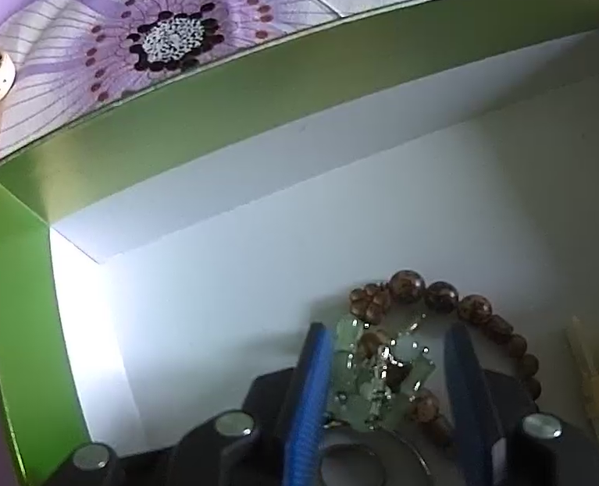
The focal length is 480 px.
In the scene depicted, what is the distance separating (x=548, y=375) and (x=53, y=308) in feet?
0.52

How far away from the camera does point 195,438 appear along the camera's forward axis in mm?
78

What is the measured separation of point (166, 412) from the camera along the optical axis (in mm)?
152

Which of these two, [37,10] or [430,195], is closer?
[430,195]

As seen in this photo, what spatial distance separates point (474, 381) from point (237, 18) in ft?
0.67

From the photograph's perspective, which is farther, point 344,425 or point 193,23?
point 193,23

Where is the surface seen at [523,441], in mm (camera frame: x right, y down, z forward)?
(37, 35, 70)

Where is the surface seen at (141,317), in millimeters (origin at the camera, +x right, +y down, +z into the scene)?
(-57, 27, 165)

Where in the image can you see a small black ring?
(353, 480)

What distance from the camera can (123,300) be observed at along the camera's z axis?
0.551ft

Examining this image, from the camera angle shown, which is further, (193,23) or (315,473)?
(193,23)

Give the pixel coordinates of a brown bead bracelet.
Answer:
(463,304)

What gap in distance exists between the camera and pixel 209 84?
117 mm

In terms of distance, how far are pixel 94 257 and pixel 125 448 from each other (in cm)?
7.1

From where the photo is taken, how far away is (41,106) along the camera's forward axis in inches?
8.41

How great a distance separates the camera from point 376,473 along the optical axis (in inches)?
5.45

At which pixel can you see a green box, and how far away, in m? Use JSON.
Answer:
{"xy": [245, 84], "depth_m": 0.122}

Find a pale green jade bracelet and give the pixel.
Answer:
(380, 370)

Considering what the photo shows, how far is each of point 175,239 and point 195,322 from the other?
3.3 centimetres

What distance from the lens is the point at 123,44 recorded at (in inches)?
8.82

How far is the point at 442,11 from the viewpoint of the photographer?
12.0cm
